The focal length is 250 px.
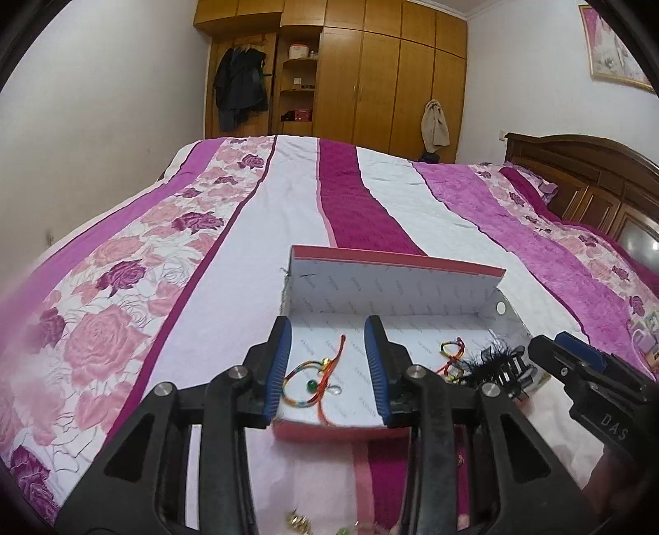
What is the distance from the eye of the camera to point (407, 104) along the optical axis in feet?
6.890

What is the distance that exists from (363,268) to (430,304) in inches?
4.29

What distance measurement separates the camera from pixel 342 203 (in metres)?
0.681

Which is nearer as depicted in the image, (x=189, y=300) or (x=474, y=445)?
(x=474, y=445)

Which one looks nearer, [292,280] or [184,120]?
[292,280]

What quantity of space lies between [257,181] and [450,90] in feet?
8.231

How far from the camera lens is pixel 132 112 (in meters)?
1.255

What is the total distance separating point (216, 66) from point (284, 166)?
8.734 ft

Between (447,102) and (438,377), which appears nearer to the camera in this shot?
(438,377)

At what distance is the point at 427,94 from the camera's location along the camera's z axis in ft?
6.658

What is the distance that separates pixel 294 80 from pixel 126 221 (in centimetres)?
271.7

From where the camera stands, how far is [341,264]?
0.853 ft

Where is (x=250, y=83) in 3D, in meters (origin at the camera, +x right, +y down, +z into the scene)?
(-0.822, -1.972, 2.203)

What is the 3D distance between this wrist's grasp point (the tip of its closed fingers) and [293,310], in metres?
0.167

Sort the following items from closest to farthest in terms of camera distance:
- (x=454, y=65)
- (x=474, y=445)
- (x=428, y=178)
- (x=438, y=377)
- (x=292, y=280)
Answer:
(x=474, y=445) → (x=438, y=377) → (x=292, y=280) → (x=428, y=178) → (x=454, y=65)

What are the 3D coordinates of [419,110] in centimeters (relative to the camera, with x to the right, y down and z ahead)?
(97.2, -155.6, 212.2)

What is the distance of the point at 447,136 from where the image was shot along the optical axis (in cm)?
219.3

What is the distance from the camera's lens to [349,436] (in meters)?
0.149

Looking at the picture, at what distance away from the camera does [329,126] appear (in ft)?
7.326

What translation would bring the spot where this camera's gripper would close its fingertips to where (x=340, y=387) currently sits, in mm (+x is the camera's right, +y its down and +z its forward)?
(14, 78, 77)

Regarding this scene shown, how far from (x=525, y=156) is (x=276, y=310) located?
198.7 centimetres

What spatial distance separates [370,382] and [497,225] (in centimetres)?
76.1

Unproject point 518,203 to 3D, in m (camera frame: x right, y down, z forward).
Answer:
(1.008, -0.307, 1.009)

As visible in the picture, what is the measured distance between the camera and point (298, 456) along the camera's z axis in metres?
0.147

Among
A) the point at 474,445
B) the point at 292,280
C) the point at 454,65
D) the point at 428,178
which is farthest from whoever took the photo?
the point at 454,65

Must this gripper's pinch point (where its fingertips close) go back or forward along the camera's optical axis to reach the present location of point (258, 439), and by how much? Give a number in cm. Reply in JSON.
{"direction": "forward", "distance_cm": 2.4}

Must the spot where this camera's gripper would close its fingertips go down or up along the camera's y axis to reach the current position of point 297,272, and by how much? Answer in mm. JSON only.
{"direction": "up", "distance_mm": 24}
